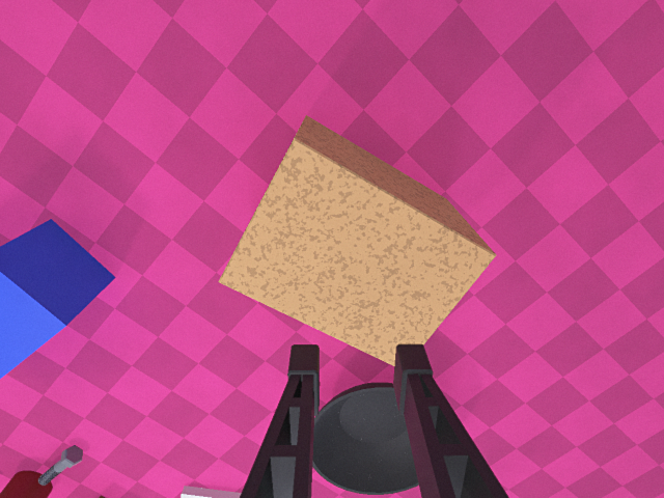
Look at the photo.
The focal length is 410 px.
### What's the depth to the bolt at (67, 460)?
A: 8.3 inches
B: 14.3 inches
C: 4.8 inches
B

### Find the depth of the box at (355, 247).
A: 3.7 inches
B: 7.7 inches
B

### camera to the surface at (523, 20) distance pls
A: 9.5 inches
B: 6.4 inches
A

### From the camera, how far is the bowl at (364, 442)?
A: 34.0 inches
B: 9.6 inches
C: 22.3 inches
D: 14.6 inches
D

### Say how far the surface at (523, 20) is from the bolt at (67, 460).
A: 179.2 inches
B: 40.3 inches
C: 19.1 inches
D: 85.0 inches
C

